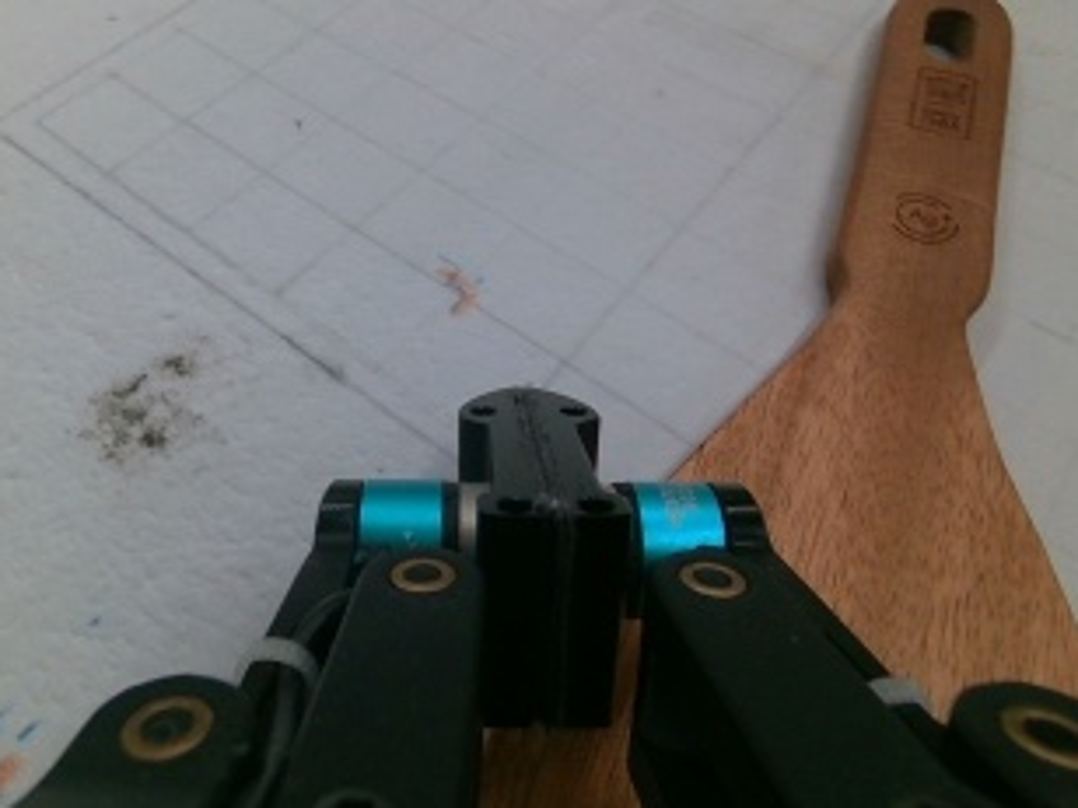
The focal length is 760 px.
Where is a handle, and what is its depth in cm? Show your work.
Position in the image: (915, 250)
Endpoints: (858, 155), (997, 168)
Apparent span = √((997 − 858)² + (168 − 155)²) = 140 px
Actual span ≈ 2.5 cm
Depth = focal length × actual span / apparent span = 760 × 2.5 / 140 = 13.6 cm
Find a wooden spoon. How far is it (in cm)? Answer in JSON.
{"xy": [859, 445], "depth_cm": 11.0}
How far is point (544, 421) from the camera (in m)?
0.09
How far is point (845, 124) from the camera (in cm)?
15.4
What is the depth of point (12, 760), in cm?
9.2
